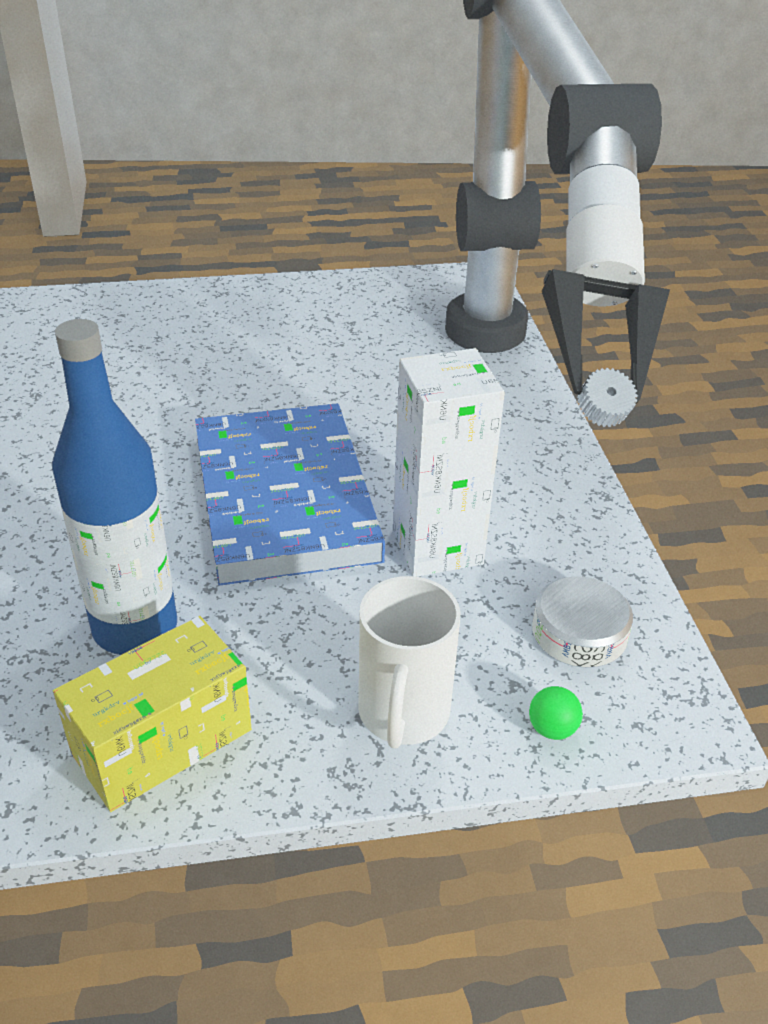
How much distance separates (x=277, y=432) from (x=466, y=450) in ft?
0.916

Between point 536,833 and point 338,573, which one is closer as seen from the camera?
point 338,573

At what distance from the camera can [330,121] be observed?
3577 millimetres

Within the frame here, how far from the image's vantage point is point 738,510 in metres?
2.254

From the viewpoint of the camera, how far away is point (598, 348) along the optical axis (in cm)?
275.4

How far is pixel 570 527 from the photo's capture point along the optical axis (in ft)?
3.369

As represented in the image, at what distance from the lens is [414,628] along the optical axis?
83.9 cm

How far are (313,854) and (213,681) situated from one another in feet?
3.044

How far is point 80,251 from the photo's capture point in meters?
3.104

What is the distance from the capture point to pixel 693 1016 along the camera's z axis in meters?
1.423

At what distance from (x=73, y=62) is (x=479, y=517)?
3.111 m

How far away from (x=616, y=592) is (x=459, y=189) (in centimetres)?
55.3

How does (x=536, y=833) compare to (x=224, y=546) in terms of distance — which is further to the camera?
(x=536, y=833)

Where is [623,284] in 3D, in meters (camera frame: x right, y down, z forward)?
(0.206, -0.196, 0.879)

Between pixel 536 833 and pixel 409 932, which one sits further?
pixel 536 833

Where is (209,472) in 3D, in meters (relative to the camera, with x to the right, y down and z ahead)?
(-0.177, -0.040, 1.035)

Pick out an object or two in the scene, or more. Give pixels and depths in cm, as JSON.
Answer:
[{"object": "can", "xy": [582, 621], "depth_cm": 88.1}]

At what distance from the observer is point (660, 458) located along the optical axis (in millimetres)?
2391
